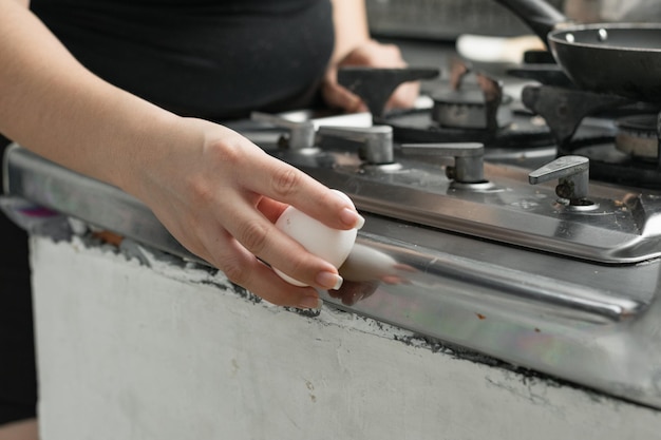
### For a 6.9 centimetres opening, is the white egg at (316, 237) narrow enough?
Yes.

